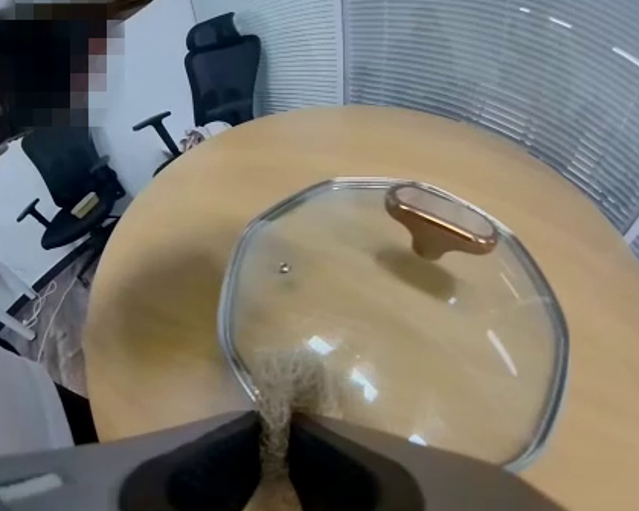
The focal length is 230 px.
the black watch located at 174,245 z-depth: not in the image
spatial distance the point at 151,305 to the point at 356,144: 42.3 cm
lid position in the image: 400,321
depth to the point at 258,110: 135.4 cm
